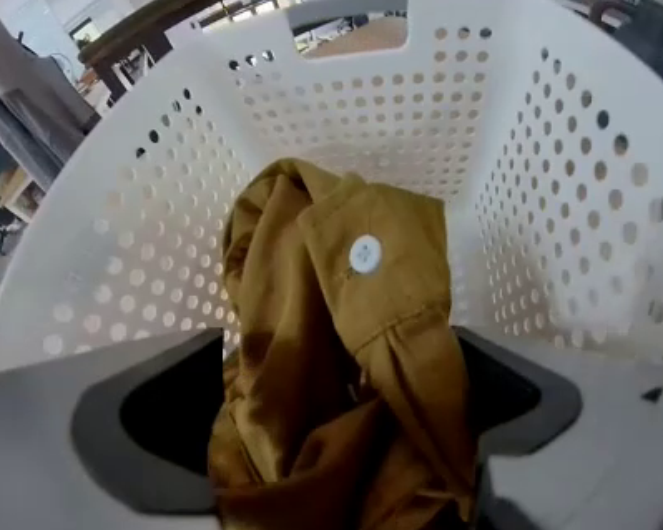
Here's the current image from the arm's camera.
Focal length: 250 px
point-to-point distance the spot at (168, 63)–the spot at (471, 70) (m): 0.23
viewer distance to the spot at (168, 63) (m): 0.13
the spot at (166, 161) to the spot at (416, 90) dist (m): 0.20
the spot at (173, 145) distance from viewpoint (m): 0.16
